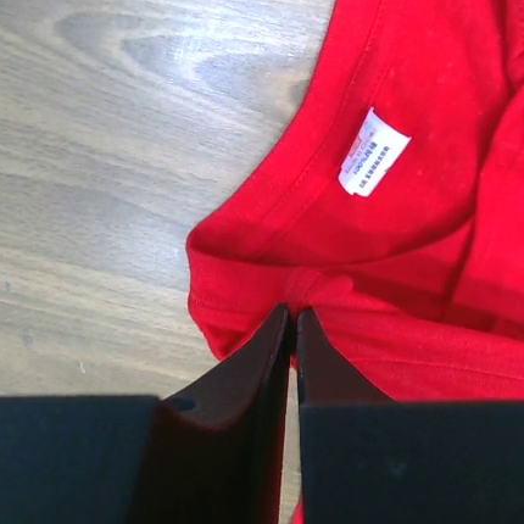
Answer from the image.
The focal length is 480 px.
Q1. How wide do my fingers need to spread to hold the white label at column 378, row 144? Roughly is fine. Write numbers in words.
A1. fifteen millimetres

Q2. Which one is deeper in the image, the white label at column 378, row 144 or the red cloth at column 519, row 262?
A2. the red cloth

Q3. Estimate the real-world distance between the white label at column 378, row 144 and the red cloth at column 519, row 262. Roughly is fine. Write numbers in words.
A3. eighty-four millimetres

Q4. Along its longest axis, how long is the white label at column 378, row 144? Roughly is fine. Write numbers in words.
A4. twenty-seven millimetres

